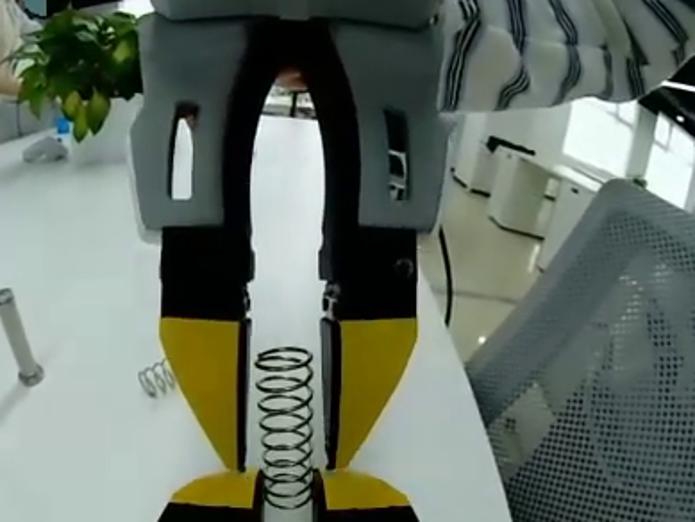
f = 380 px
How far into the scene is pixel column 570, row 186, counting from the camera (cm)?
Around 231.6 cm.
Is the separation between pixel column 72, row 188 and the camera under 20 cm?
no
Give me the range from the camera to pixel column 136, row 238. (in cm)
The depth is 33.4 cm.
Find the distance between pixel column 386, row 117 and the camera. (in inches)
3.7 in or so.
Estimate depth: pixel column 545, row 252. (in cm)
It's 265.0 cm away.
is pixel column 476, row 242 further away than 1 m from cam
yes
